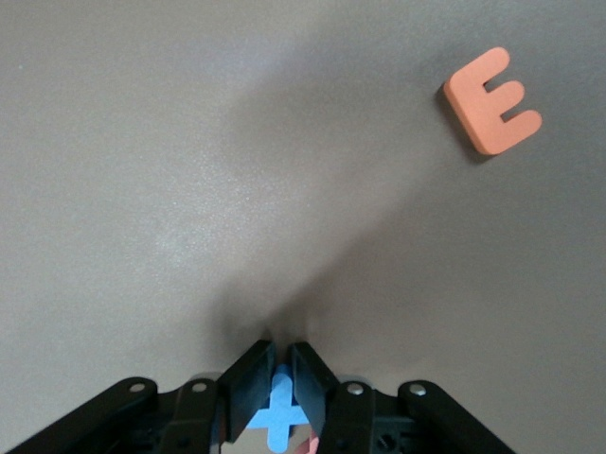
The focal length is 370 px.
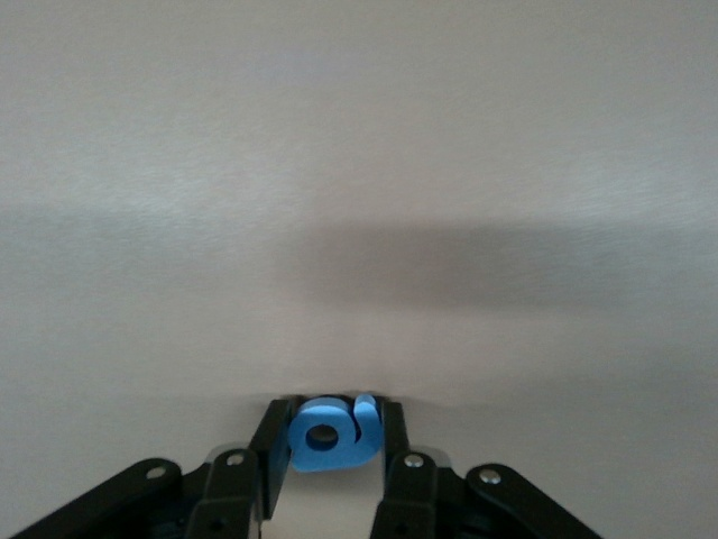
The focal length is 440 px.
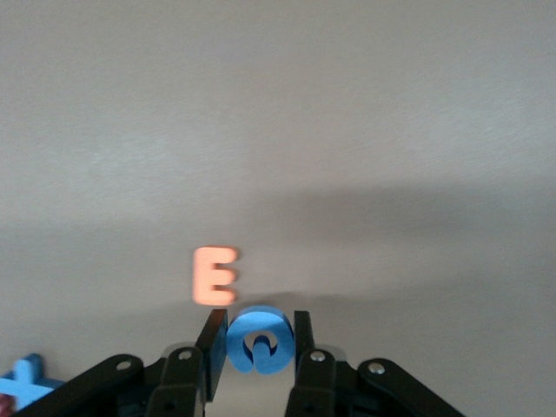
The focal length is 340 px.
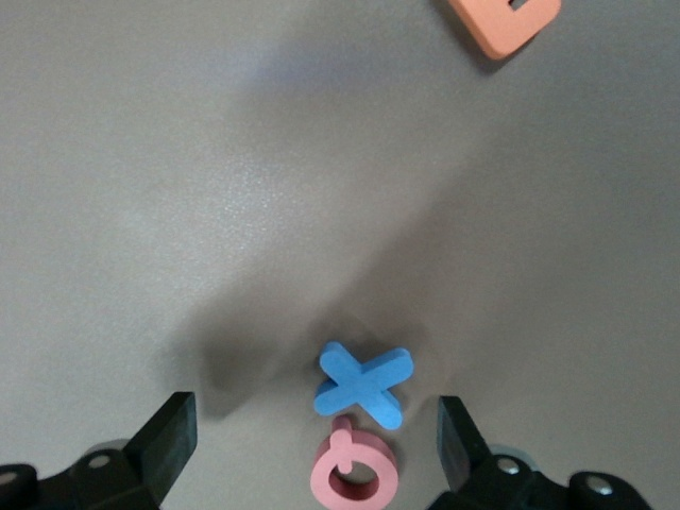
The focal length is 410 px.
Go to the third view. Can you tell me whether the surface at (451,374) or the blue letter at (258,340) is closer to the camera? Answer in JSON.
{"value": "blue letter at (258,340)"}
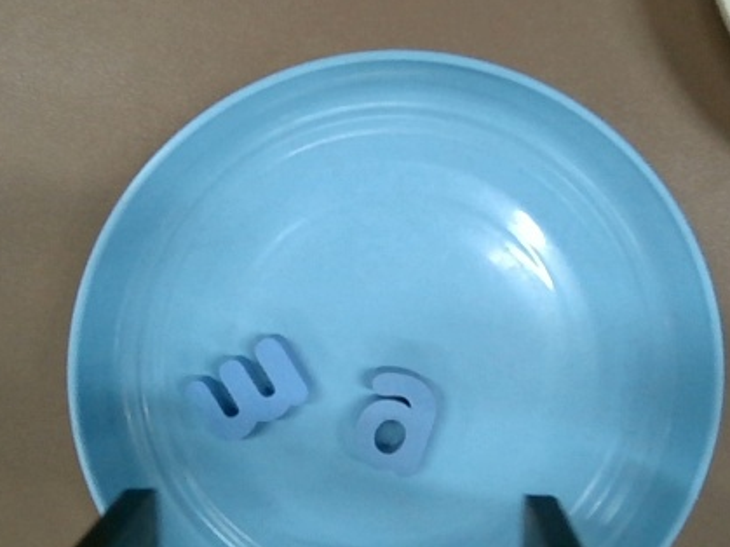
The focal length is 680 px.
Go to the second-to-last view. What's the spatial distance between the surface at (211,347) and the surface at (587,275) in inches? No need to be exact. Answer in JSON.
{"value_in": 5}
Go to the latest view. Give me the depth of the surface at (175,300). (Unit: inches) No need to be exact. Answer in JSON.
{"value_in": 8}
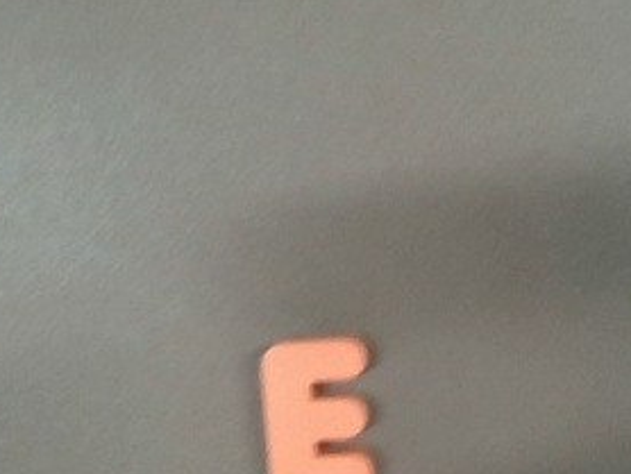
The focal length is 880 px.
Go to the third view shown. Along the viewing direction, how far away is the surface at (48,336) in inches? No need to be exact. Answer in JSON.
{"value_in": 8}
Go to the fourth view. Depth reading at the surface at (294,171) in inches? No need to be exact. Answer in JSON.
{"value_in": 5}
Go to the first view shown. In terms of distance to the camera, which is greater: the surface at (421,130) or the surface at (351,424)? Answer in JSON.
{"value": "surface at (421,130)"}
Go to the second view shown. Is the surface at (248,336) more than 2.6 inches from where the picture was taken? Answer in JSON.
{"value": true}
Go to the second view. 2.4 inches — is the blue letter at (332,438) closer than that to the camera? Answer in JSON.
{"value": false}
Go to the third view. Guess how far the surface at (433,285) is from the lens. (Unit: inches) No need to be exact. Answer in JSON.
{"value_in": 7}
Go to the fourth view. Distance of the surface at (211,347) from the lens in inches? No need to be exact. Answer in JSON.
{"value_in": 6}
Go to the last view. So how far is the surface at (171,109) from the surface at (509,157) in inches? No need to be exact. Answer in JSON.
{"value_in": 3}
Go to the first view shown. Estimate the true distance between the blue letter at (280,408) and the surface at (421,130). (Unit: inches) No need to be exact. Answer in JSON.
{"value_in": 5}
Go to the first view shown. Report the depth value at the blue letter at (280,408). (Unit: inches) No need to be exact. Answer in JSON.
{"value_in": 5}
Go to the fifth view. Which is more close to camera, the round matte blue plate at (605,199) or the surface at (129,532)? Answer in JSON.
{"value": "surface at (129,532)"}
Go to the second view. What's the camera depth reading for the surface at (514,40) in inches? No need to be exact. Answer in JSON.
{"value_in": 6}
